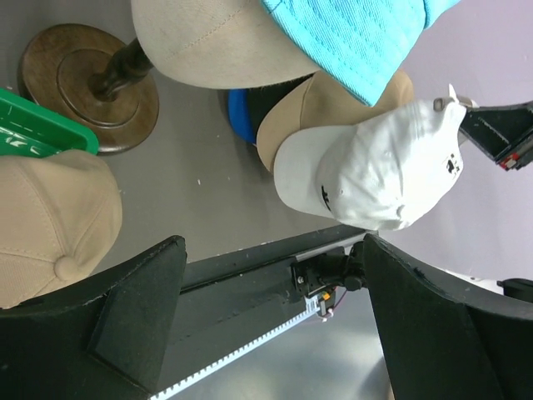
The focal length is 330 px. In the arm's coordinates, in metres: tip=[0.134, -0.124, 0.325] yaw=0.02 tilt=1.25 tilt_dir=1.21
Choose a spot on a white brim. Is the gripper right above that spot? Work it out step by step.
White brim: at (301, 153)
Where the gripper would land: (110, 254)
Error right in the picture ≈ 0.247 m
Error up in the picture ≈ 0.152 m
Picture right, in the arm's axes = (cos(yaw), sin(yaw)) = (cos(0.02), sin(0.02)) = (1.000, 0.020)
Picture up, in the arm's axes = (-sin(yaw), cos(yaw)) = (-0.020, 1.000)
Move = error right * picture right + error up * picture up = 0.247 * (1.000, 0.020) + 0.152 * (-0.020, 1.000) = (0.244, 0.157) m
Goal = tip + move = (0.134, -0.124) + (0.244, 0.157) = (0.378, 0.033) m
Length of the move = sqrt(0.244^2 + 0.157^2) = 0.290 m
Lined up (within 0.02 m)? 0.290 >= 0.02, so no
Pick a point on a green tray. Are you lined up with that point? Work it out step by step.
Green tray: at (36, 132)
Where the gripper would land: (110, 254)
Error right in the picture ≈ -0.048 m
Error up in the picture ≈ 0.126 m
Picture right, in the arm's axes = (cos(yaw), sin(yaw)) = (cos(0.02), sin(0.02)) = (1.000, 0.020)
Picture up, in the arm's axes = (-sin(yaw), cos(yaw)) = (-0.020, 1.000)
Move = error right * picture right + error up * picture up = -0.048 * (1.000, 0.020) + 0.126 * (-0.020, 1.000) = (-0.051, 0.125) m
Goal = tip + move = (0.134, -0.124) + (-0.051, 0.125) = (0.083, 0.001) m
Length of the move = sqrt((-0.051)^2 + 0.125^2) = 0.135 m
Lined up (within 0.02 m)? 0.135 >= 0.02, so no
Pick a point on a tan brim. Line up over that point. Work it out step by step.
Tan brim: at (319, 103)
Where the gripper would land: (110, 254)
Error right in the picture ≈ 0.247 m
Error up in the picture ≈ 0.220 m
Picture right, in the arm's axes = (cos(yaw), sin(yaw)) = (cos(0.02), sin(0.02)) = (1.000, 0.020)
Picture up, in the arm's axes = (-sin(yaw), cos(yaw)) = (-0.020, 1.000)
Move = error right * picture right + error up * picture up = 0.247 * (1.000, 0.020) + 0.220 * (-0.020, 1.000) = (0.243, 0.225) m
Goal = tip + move = (0.134, -0.124) + (0.243, 0.225) = (0.377, 0.101) m
Length of the move = sqrt(0.243^2 + 0.225^2) = 0.331 m
Lined up before moving (within 0.02 m)? 0.331 >= 0.02, so no
